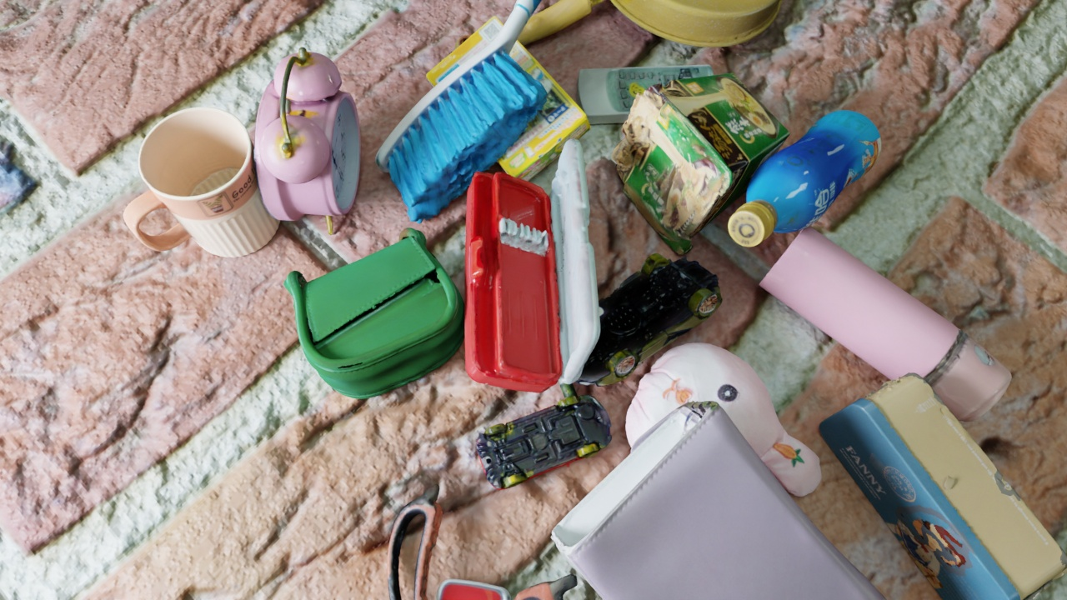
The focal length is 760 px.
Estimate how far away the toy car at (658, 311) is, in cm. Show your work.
Edges: (577, 382), (717, 277)
Real size ≈ 14.4 cm
Size in pixels = sqrt((717 - 577)^2 + (382 - 277)^2) = 175 px
Distance from the camera = focal length * real size / size in pixels = 760 * 14.4 / 175 = 62.5 cm
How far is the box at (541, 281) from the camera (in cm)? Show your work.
Edges: (571, 139), (569, 384)
Real size ≈ 19.2 cm
Size in pixels = sqrt((571 - 569)^2 + (384 - 139)^2) = 245 px
Distance from the camera = focal length * real size / size in pixels = 760 * 19.2 / 245 = 59.6 cm
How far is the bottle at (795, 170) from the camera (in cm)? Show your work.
Edges: (738, 244), (866, 116)
Real size ≈ 15.1 cm
Size in pixels = sqrt((866 - 738)^2 + (244 - 116)^2) = 181 px
Distance from the camera = focal length * real size / size in pixels = 760 * 15.1 / 181 = 63.4 cm
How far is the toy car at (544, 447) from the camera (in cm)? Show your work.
Edges: (481, 464), (608, 414)
Real size ≈ 10.6 cm
Size in pixels = sqrt((608 - 481)^2 + (464 - 414)^2) = 136 px
Distance from the camera = focal length * real size / size in pixels = 760 * 10.6 / 136 = 59.2 cm
